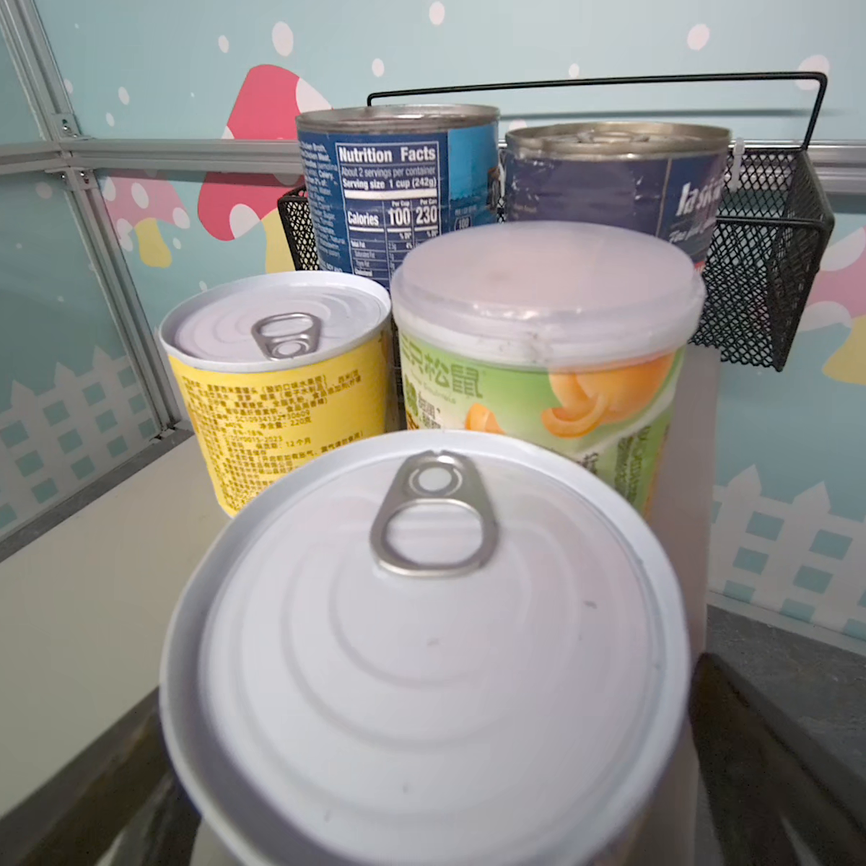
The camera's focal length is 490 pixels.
Operator: Is 0.18 metres more than the distance from the fingertips to the basket seen at 786,236?
Robot: no
Operator: Does the extended centerline of the gripper come within 0.028 metres of the yellow can seen at 276,344?
Robot: no
Operator: In the gripper's own coordinates, how far up or down is the dark blue can seen at 633,175 from its approach axis? Round it.
Robot: 0.08 metres up
Operator: Along the line the hand is pointing, how far ahead of the fingertips does the yellow can seen at 276,344 lie? Round it.
Robot: ~0.08 metres
Operator: Compute the depth of the dark blue can seen at 633,175 in camera coordinates. Round it.
Robot: ~0.14 metres
Operator: How far to the left or right of where the gripper is pointing is the dark blue can seen at 633,175? Round it.
Robot: 0.05 metres to the right
